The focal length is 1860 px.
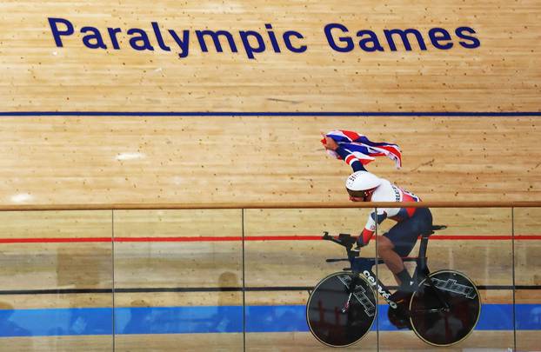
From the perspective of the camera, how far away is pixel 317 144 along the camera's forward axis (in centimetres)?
1806

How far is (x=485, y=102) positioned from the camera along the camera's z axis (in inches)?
724

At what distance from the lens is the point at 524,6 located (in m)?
18.5

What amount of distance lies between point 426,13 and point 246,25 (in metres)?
1.81

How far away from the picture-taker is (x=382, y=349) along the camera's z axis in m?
13.3

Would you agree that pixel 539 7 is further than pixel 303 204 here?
Yes

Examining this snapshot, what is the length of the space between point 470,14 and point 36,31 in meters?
4.31

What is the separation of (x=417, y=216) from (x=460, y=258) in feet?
1.43

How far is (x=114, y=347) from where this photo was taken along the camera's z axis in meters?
13.1

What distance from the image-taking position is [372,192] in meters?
16.1

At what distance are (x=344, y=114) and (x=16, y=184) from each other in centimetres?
327

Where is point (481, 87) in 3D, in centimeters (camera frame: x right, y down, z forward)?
(209, -88, 1841)

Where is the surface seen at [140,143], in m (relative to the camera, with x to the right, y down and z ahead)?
(-1.25, -0.31, 17.86)

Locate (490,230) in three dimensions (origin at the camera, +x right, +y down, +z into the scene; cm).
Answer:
(158, 39, 1332)

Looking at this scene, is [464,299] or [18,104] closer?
[464,299]

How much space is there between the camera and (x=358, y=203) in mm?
13391

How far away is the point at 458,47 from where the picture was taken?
18.5 metres

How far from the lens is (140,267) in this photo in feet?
43.1

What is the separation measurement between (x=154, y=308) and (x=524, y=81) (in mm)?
6638

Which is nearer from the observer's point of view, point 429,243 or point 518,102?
point 429,243

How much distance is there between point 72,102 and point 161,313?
5.23m
